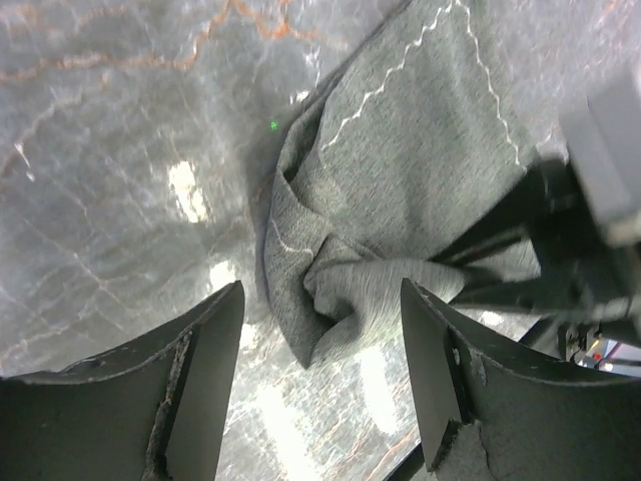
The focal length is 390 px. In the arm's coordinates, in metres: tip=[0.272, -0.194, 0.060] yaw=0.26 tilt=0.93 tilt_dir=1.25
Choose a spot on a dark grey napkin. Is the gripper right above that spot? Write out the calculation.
Dark grey napkin: at (411, 144)
Spot straight below the gripper: (257, 267)
Error right in the image ≈ 0.108 m
Error up in the image ≈ 0.063 m
Image right, in the arm's axes = (cos(yaw), sin(yaw)) = (cos(0.26), sin(0.26)) = (0.966, 0.257)
Image up, in the arm's axes = (-sin(yaw), cos(yaw)) = (-0.257, 0.966)
Move = error right × image right + error up × image up = 0.108 × (0.966, 0.257) + 0.063 × (-0.257, 0.966) = (0.088, 0.089) m
New position = tip + move = (0.272, -0.194) + (0.088, 0.089) = (0.360, -0.105) m
Distance to move = √(0.088² + 0.089²) = 0.125 m
Lined up (within 0.02 m)? 0.125 ≥ 0.02, so no
